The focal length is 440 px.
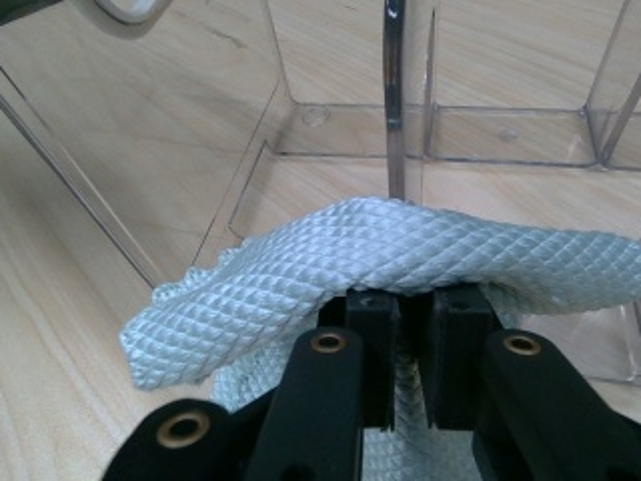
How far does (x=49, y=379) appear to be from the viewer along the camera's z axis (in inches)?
6.79

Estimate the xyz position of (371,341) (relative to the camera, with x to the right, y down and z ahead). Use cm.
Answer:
(0.9, 1.7, 7.4)

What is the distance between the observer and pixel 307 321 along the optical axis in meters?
0.086

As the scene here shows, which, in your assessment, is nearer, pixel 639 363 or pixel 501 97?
pixel 639 363

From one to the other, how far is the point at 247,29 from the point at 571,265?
30.1cm

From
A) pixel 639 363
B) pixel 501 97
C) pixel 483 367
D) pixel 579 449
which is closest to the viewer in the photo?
pixel 579 449

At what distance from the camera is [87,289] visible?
196 millimetres

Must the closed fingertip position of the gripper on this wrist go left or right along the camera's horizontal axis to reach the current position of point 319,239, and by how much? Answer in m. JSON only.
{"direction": "left", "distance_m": 0.018}

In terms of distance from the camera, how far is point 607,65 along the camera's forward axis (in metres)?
0.233

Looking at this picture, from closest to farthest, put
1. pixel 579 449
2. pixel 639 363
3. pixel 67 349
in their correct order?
pixel 579 449 < pixel 639 363 < pixel 67 349

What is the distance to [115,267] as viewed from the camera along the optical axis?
0.201m

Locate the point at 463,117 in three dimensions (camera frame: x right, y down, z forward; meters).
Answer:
(0.076, -0.065, 0.225)

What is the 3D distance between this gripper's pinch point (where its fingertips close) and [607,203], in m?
0.127

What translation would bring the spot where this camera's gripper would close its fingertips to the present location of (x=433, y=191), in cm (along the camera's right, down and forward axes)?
(3.4, -2.9, 8.7)

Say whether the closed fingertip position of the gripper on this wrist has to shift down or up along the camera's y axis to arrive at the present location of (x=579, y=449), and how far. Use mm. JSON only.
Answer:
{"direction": "down", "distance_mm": 16}

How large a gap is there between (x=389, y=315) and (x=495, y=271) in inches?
0.98

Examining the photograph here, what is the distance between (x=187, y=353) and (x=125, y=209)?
16.4 centimetres

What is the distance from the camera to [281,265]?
86mm

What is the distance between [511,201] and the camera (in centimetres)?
18.7

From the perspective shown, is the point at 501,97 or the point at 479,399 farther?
the point at 501,97

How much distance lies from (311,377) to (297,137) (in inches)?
7.49

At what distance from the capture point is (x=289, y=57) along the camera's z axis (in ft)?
0.939

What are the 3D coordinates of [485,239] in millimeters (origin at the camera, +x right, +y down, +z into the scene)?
(32, 0, 82)

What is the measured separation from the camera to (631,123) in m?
0.204
